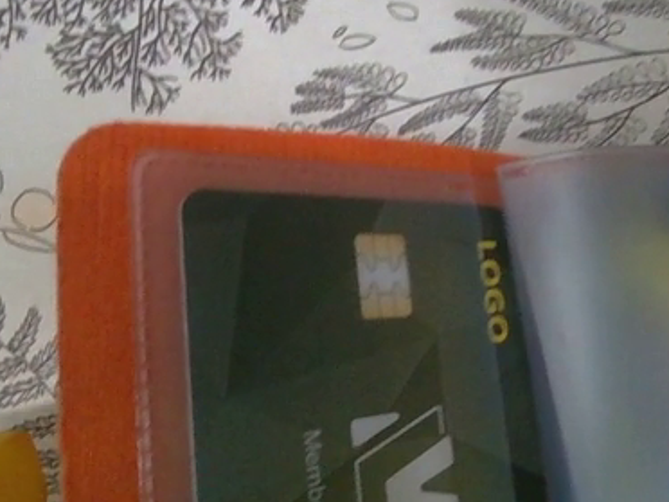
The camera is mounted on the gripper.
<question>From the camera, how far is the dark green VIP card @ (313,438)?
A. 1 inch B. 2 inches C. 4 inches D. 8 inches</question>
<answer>C</answer>
